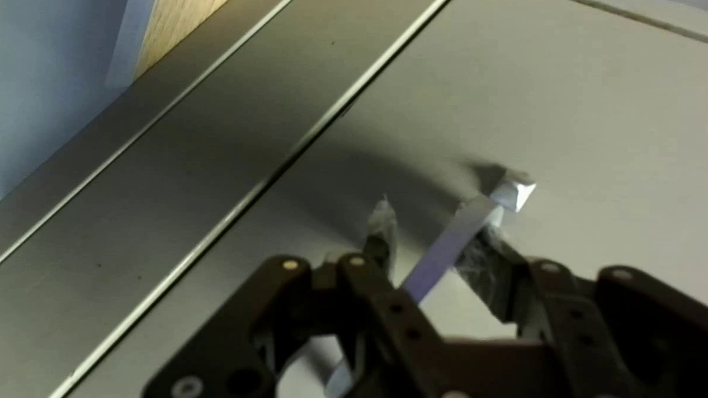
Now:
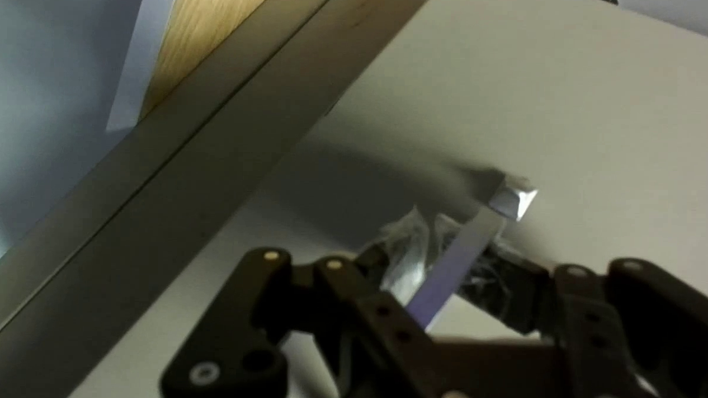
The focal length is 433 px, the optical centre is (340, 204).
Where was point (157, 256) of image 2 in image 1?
[139, 213]
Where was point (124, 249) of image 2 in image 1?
[107, 206]
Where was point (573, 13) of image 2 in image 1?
out of view
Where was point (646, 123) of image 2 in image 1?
[693, 67]
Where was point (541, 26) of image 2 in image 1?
out of view
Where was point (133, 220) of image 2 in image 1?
[119, 177]
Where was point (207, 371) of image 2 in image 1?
on the gripper
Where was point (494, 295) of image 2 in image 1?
on the gripper
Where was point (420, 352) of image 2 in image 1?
on the gripper
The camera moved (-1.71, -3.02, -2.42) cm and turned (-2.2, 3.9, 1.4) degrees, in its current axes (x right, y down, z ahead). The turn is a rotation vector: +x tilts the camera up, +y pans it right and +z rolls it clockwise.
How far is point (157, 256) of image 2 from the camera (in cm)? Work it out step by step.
In image 1: (139, 213)
Lens distortion: small
Without the rotation = (139, 213) rotated by (2.2, -3.9, -1.4) degrees = (102, 202)
Disparity in x = 102 − 157 = -55 px
Pixels from centre = 102 − 340 = -238 px
Depth = (focal length × move right − pixels from centre × move ahead) / disparity = (433 × (-1.71) − (-238) × (-2.42)) / (-55) = (-740.43 − 575.96) / (-55) = -1316.39 / (-55) = 23.9 cm
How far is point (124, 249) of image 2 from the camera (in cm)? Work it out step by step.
In image 1: (107, 206)
Lens distortion: small
Without the rotation = (107, 206) rotated by (2.2, -3.9, -1.4) degrees = (67, 195)
Disparity in x = 67 − 124 = -57 px
Pixels from centre = 67 − 340 = -273 px
Depth = (focal length × move right − pixels from centre × move ahead) / disparity = (433 × (-1.71) − (-273) × (-2.42)) / (-57) = (-740.43 − 660.66) / (-57) = -1401.09 / (-57) = 24.6 cm
